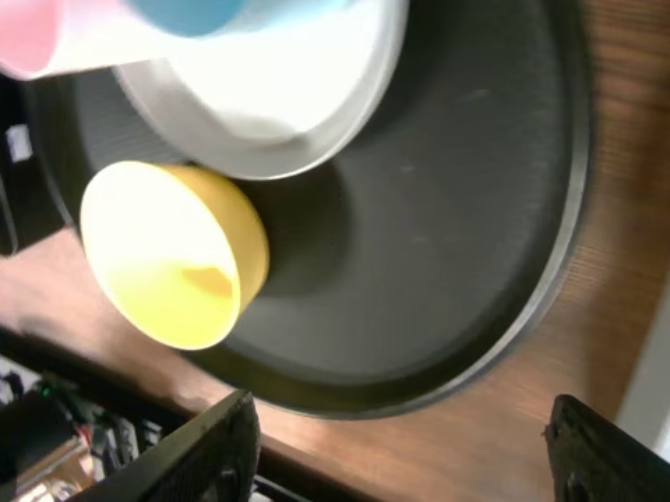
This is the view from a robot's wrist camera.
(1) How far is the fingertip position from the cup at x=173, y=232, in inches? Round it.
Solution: 11 inches
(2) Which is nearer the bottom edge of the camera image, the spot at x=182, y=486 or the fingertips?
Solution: The spot at x=182, y=486
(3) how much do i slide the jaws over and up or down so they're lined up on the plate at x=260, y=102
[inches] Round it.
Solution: Left by 3 inches, up by 2 inches
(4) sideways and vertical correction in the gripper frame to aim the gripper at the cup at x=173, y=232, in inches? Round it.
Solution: Left by 6 inches, down by 2 inches
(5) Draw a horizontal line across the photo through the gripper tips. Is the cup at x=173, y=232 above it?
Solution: Yes
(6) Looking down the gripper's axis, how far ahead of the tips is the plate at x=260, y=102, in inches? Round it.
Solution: 8 inches
